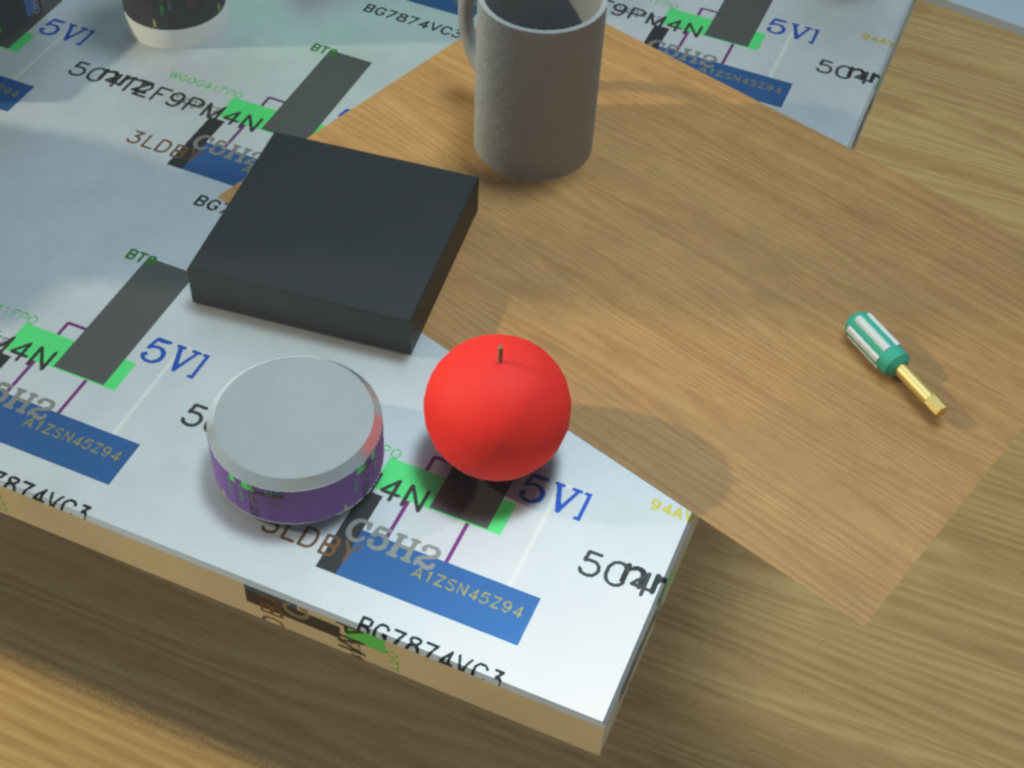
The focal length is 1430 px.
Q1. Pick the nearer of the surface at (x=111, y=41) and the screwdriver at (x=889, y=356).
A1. The screwdriver at (x=889, y=356)

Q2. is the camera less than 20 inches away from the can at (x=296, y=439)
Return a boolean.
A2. False

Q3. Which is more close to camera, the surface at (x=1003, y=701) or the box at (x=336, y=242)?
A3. The box at (x=336, y=242)

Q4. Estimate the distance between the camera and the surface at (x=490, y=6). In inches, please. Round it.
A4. 33 inches

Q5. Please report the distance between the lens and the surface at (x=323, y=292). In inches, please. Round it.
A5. 30 inches

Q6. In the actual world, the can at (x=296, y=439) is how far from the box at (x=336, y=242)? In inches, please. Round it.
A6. 6 inches

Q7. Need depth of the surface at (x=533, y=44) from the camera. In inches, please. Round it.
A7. 31 inches

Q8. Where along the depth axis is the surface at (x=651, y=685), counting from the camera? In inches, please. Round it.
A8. 52 inches

